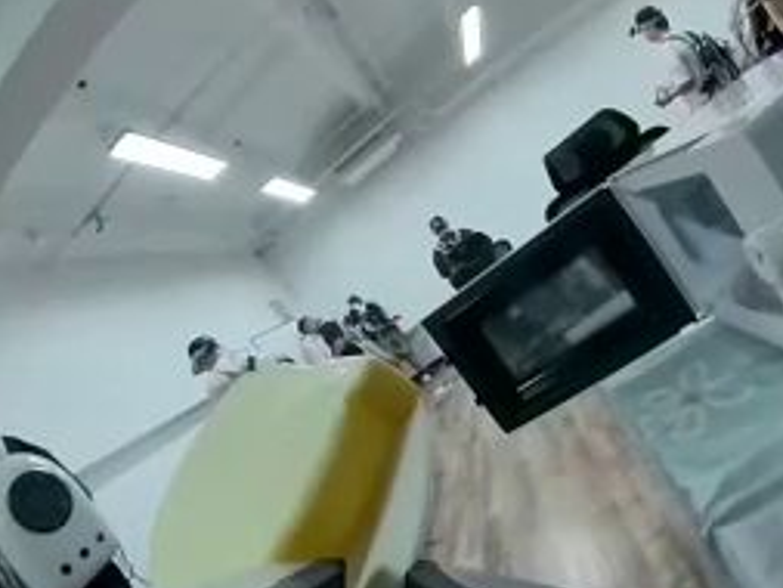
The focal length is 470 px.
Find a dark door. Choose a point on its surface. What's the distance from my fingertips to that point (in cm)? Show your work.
Where the fingertips would meet: pixel (354, 553), depth ≈ 10.7 cm
Dark door: pixel (577, 314), depth ≈ 67.0 cm
Ahead = object depth − fingertip depth = 67.0 − 10.7 = 56.3 cm
Right of the fingertips ≈ 29.6 cm
Down from the fingertips ≈ -8.1 cm
Total distance = √(ahead² + right² + down²) = √(56.3² + 29.6² + (-8.1)²) = 64.1 cm
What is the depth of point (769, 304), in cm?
42.1
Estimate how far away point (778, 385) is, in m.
0.382
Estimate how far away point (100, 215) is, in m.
3.411
